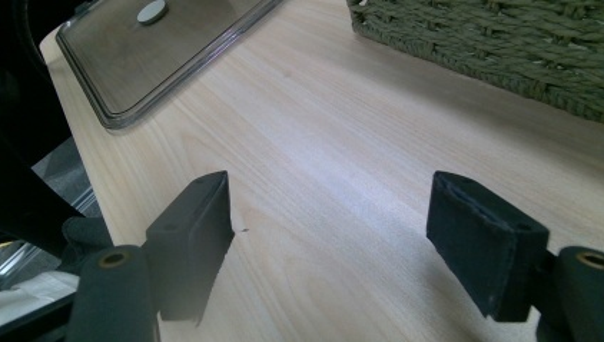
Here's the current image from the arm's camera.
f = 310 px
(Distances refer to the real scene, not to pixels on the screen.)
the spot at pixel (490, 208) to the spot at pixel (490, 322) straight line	0.06 metres.
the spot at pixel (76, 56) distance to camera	0.35 metres.
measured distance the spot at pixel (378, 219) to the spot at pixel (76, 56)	0.39 metres.
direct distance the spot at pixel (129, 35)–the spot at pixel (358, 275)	0.35 metres.
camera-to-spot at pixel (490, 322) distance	0.10 metres.
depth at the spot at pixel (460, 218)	0.08 metres.
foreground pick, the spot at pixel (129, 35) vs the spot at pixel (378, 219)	The spot at pixel (378, 219).
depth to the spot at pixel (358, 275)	0.13 metres.
